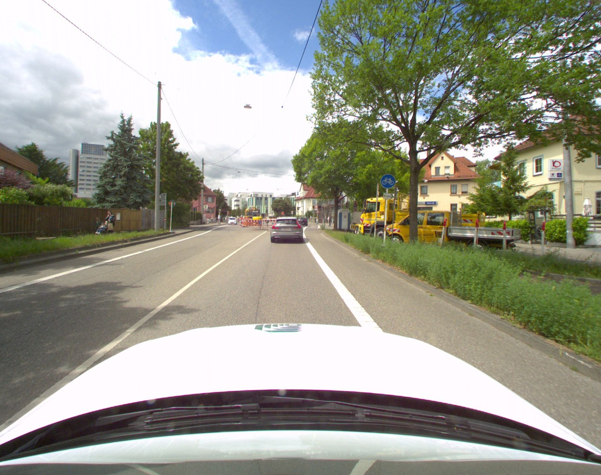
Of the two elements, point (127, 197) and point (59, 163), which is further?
point (59, 163)

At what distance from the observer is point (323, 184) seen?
85.2ft

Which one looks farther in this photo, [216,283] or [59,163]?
[59,163]

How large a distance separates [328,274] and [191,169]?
2982 centimetres

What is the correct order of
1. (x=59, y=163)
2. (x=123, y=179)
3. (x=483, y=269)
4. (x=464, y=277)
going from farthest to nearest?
(x=59, y=163) > (x=123, y=179) > (x=464, y=277) > (x=483, y=269)

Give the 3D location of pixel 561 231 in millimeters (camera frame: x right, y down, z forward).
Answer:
(14916, -429, 18151)

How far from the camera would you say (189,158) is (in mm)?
37802

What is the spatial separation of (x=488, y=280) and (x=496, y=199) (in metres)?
21.7

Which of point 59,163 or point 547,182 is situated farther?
point 59,163

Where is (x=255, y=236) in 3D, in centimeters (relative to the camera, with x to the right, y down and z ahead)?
(-336, -6, 2059)

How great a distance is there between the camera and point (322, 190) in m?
27.5

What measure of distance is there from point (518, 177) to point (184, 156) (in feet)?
112

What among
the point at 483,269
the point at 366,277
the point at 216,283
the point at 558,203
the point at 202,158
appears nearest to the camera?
the point at 483,269

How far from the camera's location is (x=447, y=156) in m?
46.2

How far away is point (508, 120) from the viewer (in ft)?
18.7

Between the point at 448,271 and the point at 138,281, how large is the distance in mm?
6719

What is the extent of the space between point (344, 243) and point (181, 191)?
22999 millimetres

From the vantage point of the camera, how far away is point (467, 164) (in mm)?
48609

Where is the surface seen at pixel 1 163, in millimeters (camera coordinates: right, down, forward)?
(-24420, -5860, 20897)

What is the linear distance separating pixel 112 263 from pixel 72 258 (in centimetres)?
242

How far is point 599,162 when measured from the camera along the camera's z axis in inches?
852

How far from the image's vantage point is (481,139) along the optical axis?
11056 mm

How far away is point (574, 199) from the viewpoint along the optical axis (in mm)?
21491
